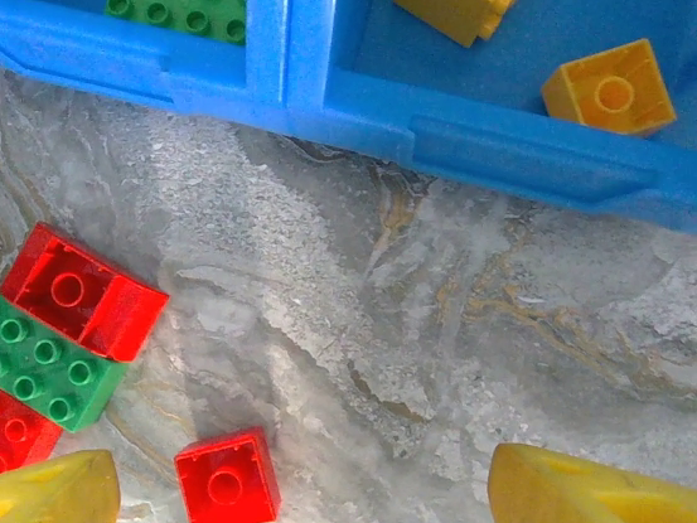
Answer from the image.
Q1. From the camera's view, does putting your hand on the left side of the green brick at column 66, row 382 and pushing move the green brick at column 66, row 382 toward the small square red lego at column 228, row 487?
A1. yes

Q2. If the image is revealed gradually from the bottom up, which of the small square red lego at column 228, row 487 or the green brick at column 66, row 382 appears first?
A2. the small square red lego

